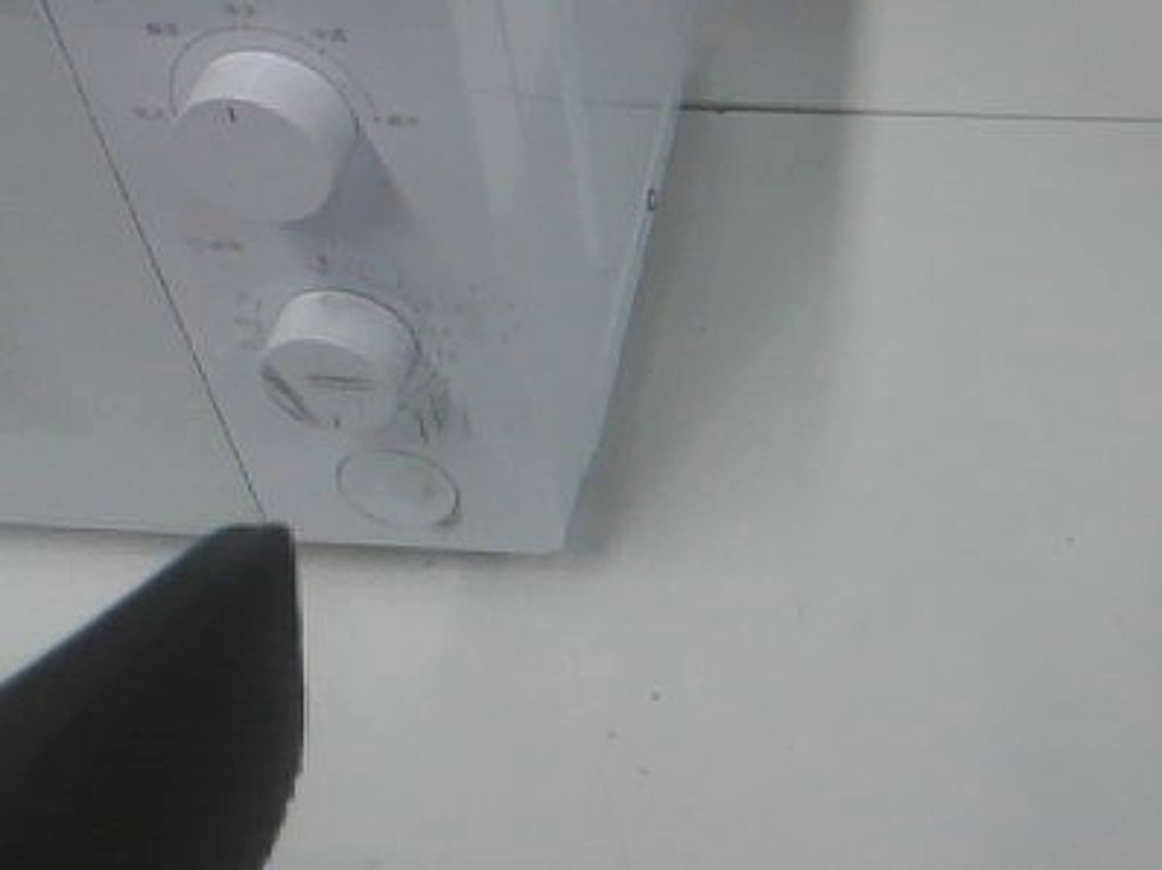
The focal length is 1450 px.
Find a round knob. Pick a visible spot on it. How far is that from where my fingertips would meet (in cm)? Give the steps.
Where the fingertips would meet: at (750, 623), depth ≈ 12.0 cm
Round knob: at (264, 126), depth ≈ 32.1 cm
Forward = object depth − fingertip depth = 32.1 − 12.0 = 20.1 cm
Right of the fingertips ≈ -10.6 cm
Down from the fingertips ≈ -5.7 cm
Total distance = √(forward² + right² + down²) = √(20.1² + (-10.6)² + (-5.7)²) = 23.4 cm
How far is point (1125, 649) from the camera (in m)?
0.437
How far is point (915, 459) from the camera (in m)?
0.494
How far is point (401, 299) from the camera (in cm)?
37.8
